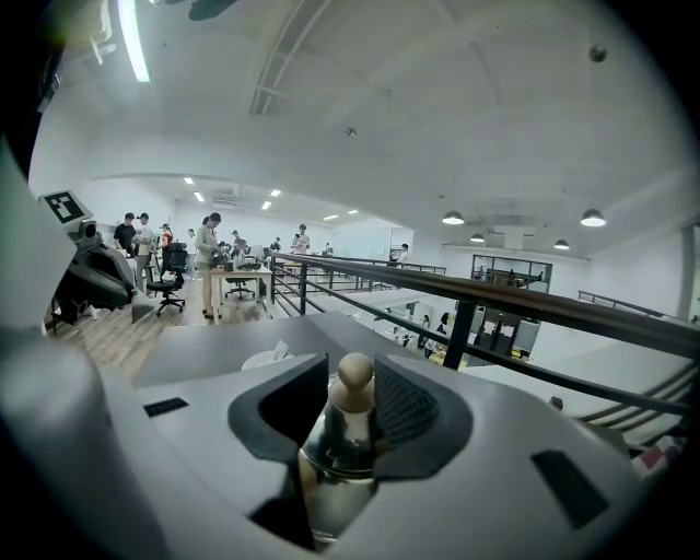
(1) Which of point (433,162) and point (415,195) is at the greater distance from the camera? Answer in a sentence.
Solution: Between point (433,162) and point (415,195), the object deeper in the scene is point (415,195).
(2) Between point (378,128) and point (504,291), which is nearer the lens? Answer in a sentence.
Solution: Looking at point (504,291) and point (378,128), the camera sits closer to point (504,291).
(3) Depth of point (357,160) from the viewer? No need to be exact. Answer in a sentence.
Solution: Point (357,160) has a depth from the camera of 3.0 metres.
